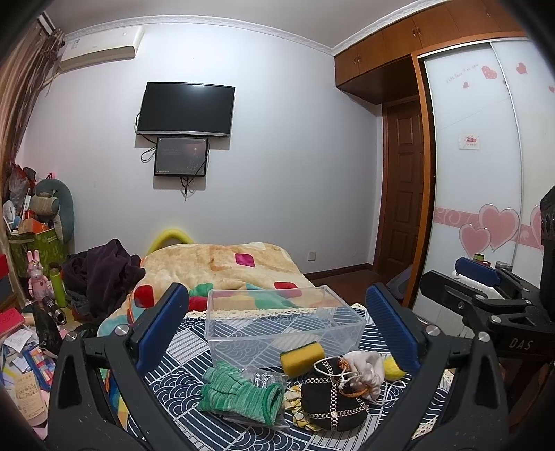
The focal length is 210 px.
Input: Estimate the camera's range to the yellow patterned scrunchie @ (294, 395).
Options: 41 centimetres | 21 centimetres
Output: 21 centimetres
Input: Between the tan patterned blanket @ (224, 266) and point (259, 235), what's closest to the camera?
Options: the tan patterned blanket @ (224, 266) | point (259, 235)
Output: the tan patterned blanket @ (224, 266)
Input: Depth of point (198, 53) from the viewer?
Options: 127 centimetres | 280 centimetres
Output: 127 centimetres
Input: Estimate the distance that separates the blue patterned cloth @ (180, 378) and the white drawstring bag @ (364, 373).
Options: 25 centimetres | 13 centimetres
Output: 25 centimetres
